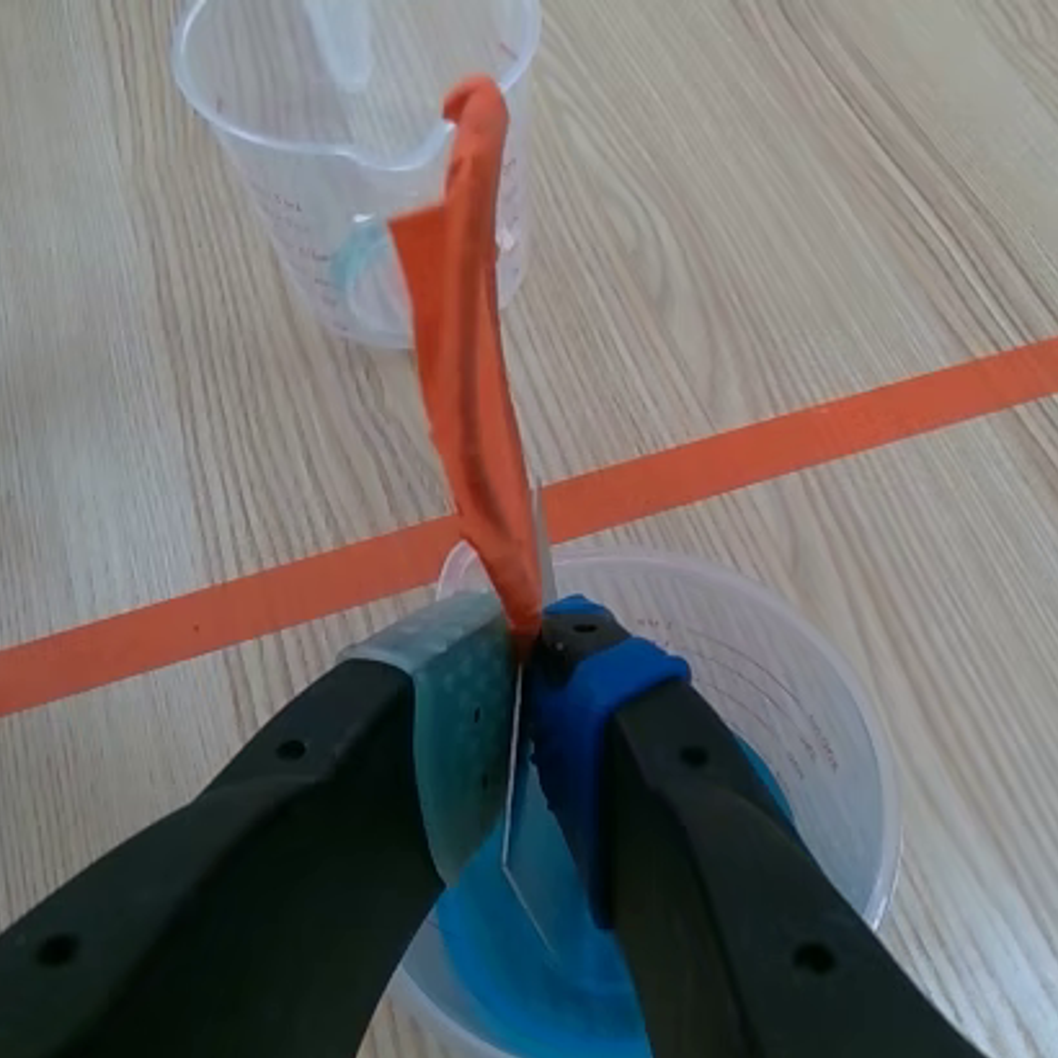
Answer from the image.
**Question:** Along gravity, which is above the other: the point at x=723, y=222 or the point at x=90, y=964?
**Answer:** the point at x=90, y=964

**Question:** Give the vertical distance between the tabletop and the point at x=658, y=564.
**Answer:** about 0.0 inches

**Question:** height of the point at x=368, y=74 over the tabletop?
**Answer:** about 1.0 inches

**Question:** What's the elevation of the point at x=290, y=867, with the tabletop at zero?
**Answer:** about 6.7 inches

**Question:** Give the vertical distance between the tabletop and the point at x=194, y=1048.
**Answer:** about 6.9 inches

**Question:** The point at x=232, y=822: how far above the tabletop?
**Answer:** about 6.9 inches

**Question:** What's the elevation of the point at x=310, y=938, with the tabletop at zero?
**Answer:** about 6.4 inches

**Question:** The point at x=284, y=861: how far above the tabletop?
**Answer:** about 6.7 inches

